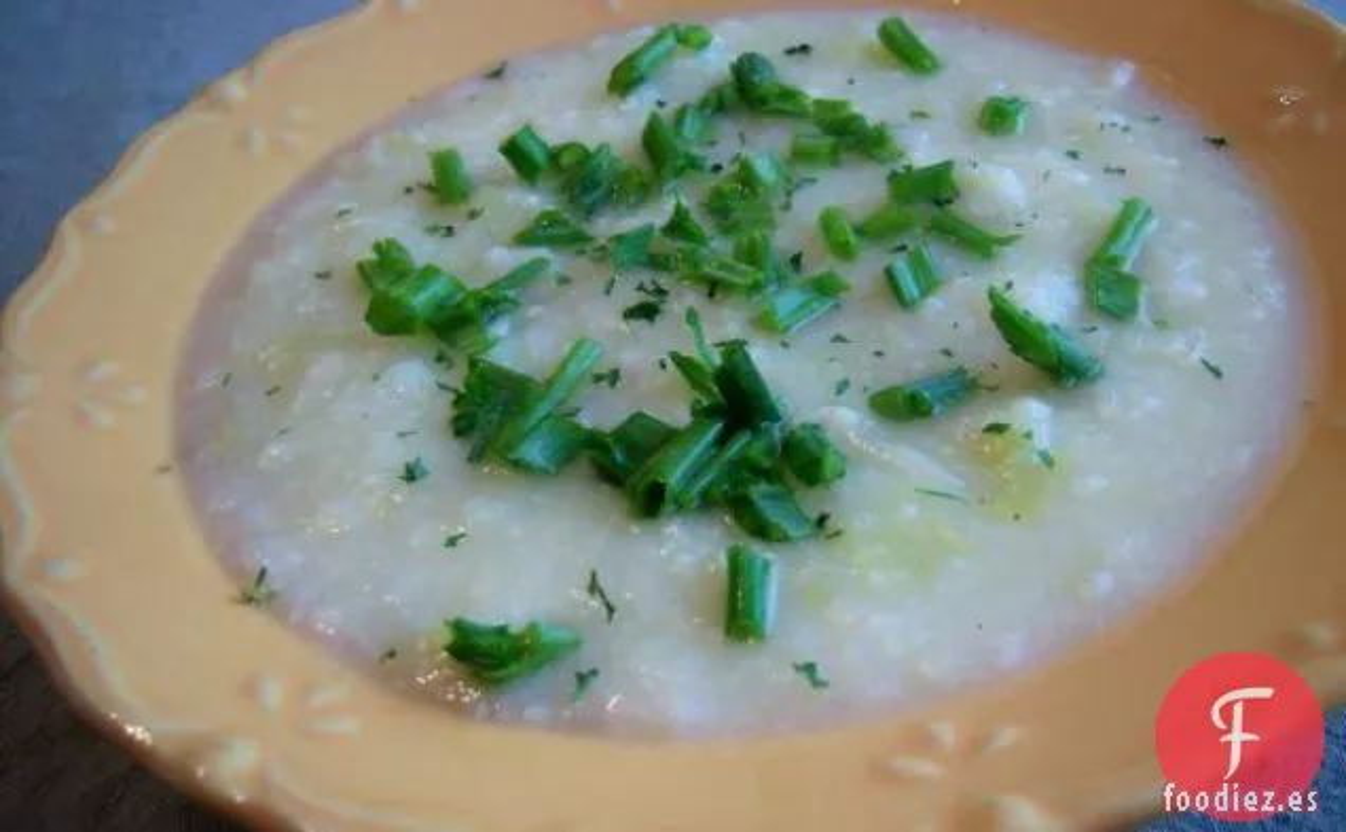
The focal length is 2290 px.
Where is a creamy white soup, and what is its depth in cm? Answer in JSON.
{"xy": [792, 377], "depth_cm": 34.0}
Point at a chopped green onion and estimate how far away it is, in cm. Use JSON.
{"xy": [506, 648], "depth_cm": 29.6}
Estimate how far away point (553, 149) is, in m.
0.397
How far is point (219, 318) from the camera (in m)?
0.375
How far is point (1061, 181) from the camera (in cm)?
37.1
